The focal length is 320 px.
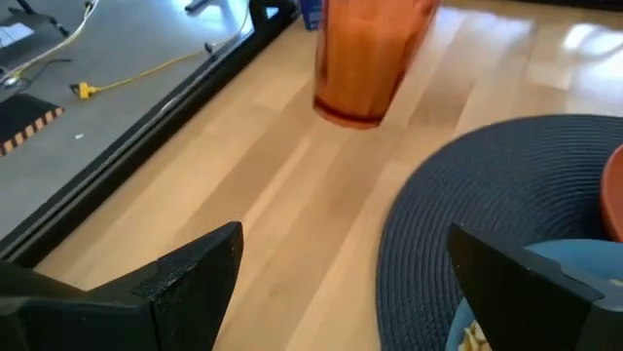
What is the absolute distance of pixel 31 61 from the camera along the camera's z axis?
231.0 cm

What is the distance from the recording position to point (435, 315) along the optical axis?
0.219 m

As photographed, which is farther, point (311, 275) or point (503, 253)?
point (311, 275)

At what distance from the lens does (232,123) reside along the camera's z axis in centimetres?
36.8

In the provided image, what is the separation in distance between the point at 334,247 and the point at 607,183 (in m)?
0.219

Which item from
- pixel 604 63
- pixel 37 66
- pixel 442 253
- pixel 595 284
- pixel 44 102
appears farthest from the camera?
pixel 37 66

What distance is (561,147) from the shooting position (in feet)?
0.957

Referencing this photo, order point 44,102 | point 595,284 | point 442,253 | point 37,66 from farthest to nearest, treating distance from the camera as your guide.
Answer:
point 37,66, point 44,102, point 442,253, point 595,284

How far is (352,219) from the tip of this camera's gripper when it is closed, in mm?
168

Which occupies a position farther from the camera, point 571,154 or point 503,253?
point 571,154

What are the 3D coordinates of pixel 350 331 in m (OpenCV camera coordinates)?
(0.026, 0.108, 0.222)

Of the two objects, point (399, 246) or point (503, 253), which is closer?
point (503, 253)

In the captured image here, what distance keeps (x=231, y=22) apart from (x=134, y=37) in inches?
29.54

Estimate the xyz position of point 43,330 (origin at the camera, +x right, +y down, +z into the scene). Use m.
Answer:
(-0.033, 0.019, 0.038)

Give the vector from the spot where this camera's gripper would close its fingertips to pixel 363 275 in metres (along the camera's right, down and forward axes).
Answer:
(0.028, 0.056, 0.135)

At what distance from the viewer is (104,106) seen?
1.897 m

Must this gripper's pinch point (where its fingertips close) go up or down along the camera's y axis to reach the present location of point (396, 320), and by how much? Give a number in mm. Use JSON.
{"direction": "down", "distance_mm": 80}

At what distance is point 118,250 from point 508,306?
0.307 m

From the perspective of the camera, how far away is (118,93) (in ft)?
6.451

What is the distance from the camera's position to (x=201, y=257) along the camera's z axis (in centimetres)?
7.7

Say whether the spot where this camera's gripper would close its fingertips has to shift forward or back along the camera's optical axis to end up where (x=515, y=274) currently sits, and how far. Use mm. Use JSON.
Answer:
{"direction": "back", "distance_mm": 35}

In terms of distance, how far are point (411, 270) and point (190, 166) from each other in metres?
0.242

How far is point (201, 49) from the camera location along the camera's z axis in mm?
2159

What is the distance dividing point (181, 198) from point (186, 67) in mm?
2014

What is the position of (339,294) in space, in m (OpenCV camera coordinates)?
(0.019, 0.088, 0.238)

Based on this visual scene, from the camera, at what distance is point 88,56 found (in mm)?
2293

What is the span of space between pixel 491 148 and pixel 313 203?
17.7cm
